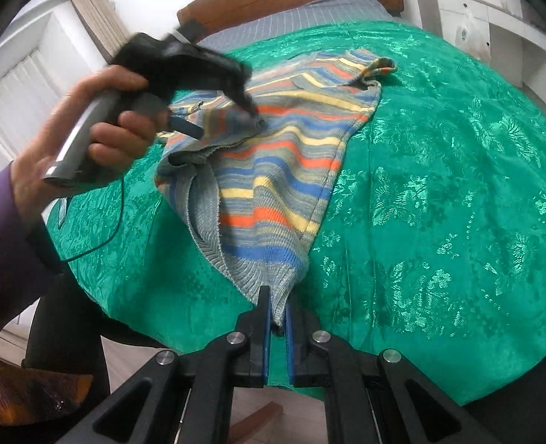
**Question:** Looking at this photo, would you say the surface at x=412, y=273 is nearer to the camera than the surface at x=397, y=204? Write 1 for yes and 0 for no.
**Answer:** 1

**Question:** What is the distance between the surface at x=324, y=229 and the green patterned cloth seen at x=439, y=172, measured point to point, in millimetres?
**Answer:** 112 mm

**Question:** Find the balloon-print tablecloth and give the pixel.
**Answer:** Not in frame

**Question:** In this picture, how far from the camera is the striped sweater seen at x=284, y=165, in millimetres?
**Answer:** 182 mm

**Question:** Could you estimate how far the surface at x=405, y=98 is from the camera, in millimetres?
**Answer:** 217 mm

